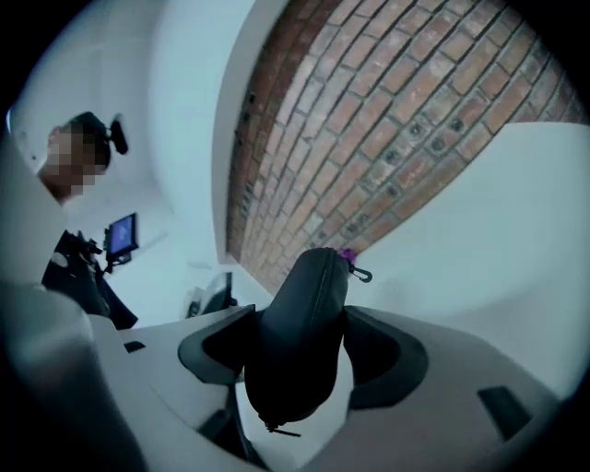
Estimate, in the real 3D scene, the distance from the case seen at [310, 312] to the spot at pixel [340, 129]. Round it. Reply in plain English.
Answer: Looks like 44 centimetres.
what depth is the case seen at [310, 312] at
Round it. Reply in plain English.
Answer: It's roughly 9 centimetres from the lens.
For this image, is the camera closer to the spot at pixel [424, 202] or not, when compared with the spot at pixel [301, 135]?
Answer: yep
Work out whether the spot at pixel [188, 273] or the spot at pixel [289, 318] is the more distant one. Reply in plain English.
Answer: That would be the spot at pixel [188, 273].
Which is closest to the camera between the spot at pixel [200, 232] and the spot at pixel [340, 129]? Reply in plain English.
Answer: Going with the spot at pixel [340, 129].
